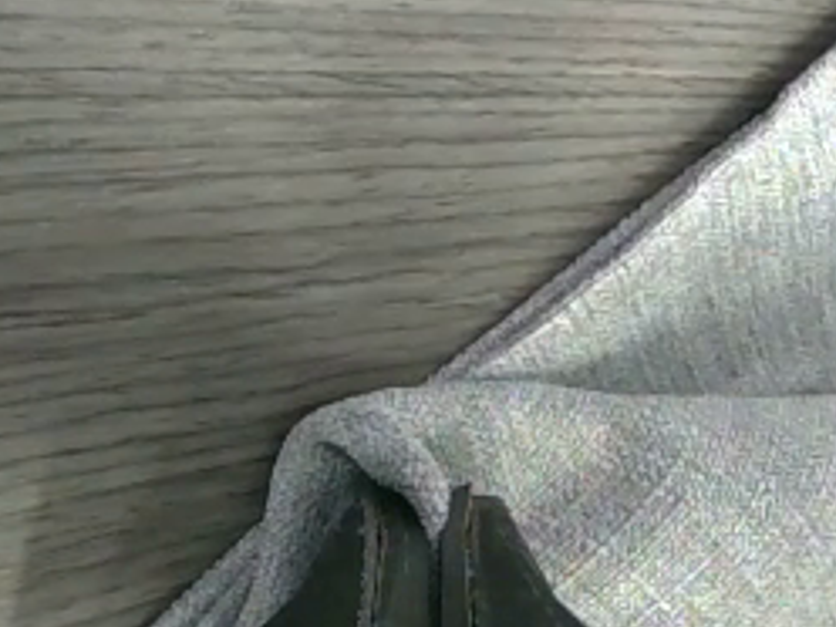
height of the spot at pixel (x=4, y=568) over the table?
0 millimetres
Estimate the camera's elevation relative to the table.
92 millimetres
